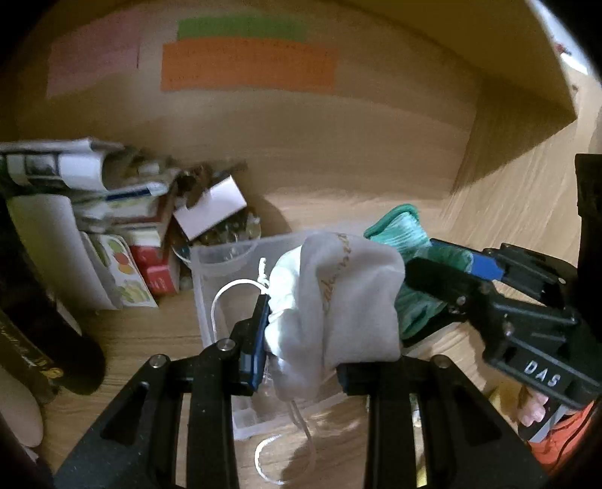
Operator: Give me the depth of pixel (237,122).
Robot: 9.3 inches.
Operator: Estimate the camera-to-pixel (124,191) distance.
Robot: 5.7 inches.
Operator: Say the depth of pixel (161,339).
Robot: 7.6 inches.
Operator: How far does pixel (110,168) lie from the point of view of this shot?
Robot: 5.8 inches.
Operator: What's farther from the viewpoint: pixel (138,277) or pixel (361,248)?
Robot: Pixel (138,277).
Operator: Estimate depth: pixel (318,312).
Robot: 3.0 inches.
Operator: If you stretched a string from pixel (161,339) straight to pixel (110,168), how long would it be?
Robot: 6.9 inches.
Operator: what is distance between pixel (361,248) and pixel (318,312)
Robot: 1.1 inches.
